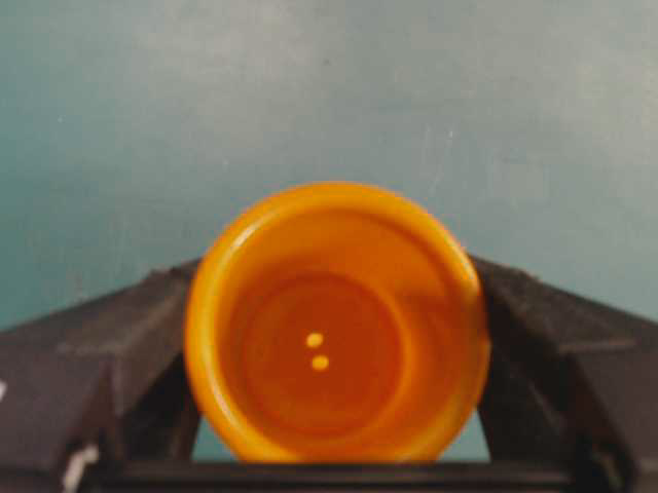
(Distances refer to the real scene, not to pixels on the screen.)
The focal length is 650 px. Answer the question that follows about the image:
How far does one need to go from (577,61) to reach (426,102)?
7.7cm

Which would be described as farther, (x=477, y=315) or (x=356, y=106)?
(x=356, y=106)

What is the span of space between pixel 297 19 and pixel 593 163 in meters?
0.147

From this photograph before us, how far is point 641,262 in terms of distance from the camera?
0.280 meters

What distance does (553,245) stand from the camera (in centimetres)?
27.8

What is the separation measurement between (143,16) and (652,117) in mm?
235

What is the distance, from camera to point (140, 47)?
0.283 metres

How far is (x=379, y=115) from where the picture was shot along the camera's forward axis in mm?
285

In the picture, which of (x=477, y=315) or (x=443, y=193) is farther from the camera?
(x=443, y=193)

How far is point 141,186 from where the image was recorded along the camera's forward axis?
10.50 inches

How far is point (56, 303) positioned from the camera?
25.1 cm

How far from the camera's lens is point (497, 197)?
281 mm

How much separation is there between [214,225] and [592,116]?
0.177 metres

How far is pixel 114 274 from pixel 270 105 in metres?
0.097

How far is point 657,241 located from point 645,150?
0.043m

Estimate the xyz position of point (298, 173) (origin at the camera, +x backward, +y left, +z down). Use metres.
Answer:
(-0.275, 0.008, -0.029)

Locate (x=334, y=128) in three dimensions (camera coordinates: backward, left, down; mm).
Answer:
(-282, -7, -49)

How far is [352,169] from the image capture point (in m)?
0.277

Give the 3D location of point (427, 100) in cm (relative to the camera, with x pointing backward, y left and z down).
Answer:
(-29.0, -4.9, -6.3)

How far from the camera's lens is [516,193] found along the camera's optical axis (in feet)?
0.926

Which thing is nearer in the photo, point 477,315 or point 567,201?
point 477,315
